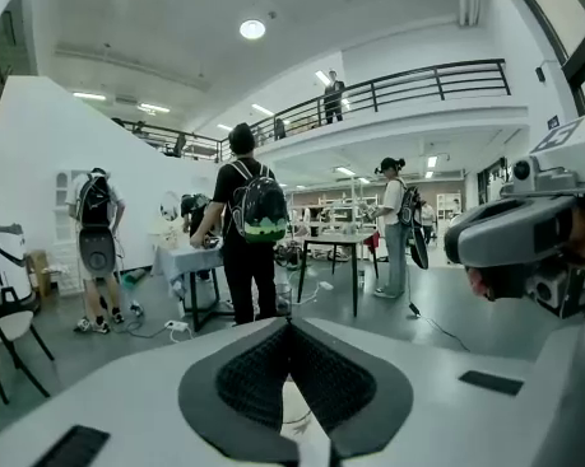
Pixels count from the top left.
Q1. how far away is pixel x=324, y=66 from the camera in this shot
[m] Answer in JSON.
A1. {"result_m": 6.275}

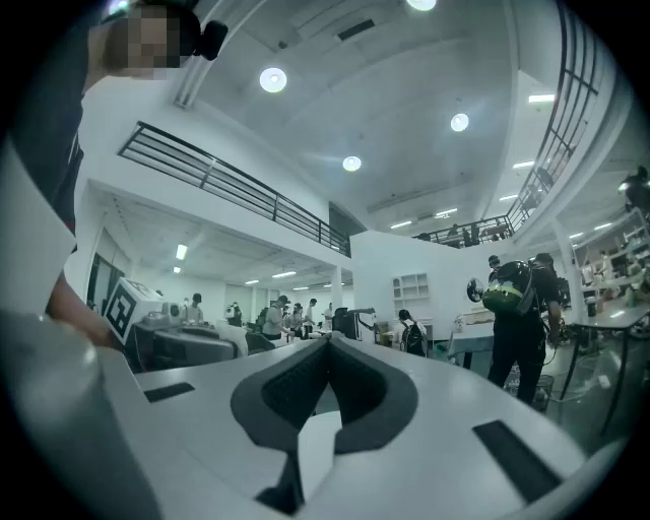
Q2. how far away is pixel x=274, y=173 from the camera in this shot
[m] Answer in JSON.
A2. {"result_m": 5.168}

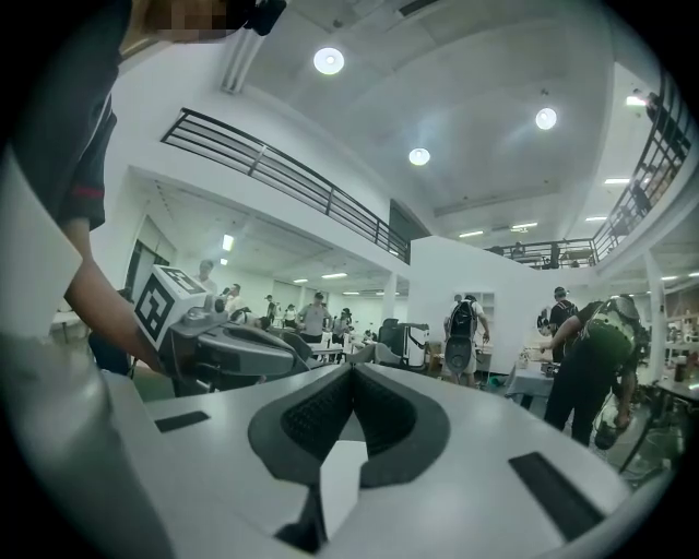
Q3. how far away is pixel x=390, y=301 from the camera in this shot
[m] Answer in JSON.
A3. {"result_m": 6.141}

